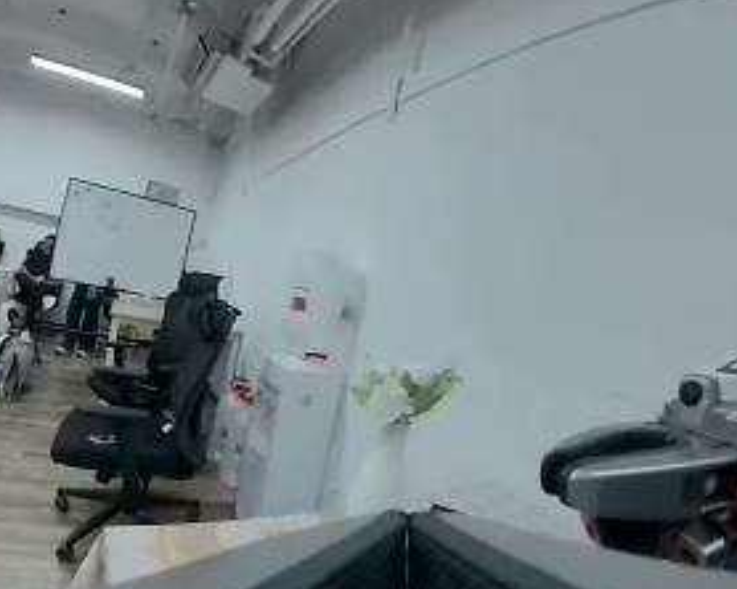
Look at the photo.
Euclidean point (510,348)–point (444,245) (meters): 0.49
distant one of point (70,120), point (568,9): point (70,120)
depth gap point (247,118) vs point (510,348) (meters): 3.37
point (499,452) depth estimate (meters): 1.07
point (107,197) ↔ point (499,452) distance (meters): 3.75
